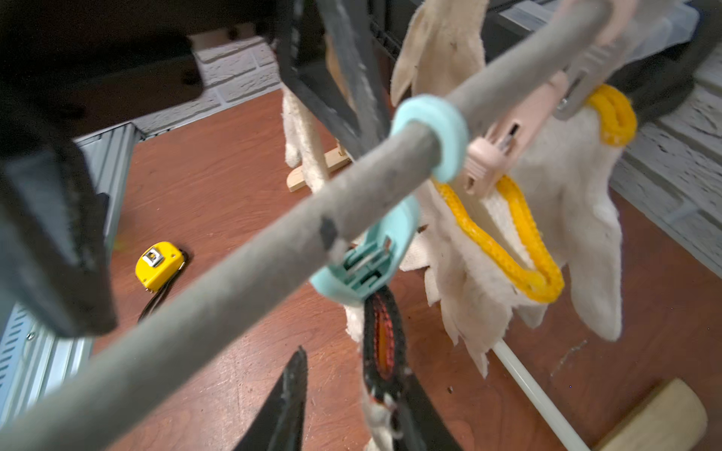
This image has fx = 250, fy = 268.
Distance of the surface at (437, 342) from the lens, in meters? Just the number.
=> 0.27
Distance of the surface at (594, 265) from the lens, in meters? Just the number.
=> 0.13
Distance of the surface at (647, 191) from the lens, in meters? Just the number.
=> 0.30
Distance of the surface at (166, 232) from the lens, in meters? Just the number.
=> 0.42
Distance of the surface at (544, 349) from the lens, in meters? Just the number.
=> 0.25
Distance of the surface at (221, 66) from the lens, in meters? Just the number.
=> 0.57
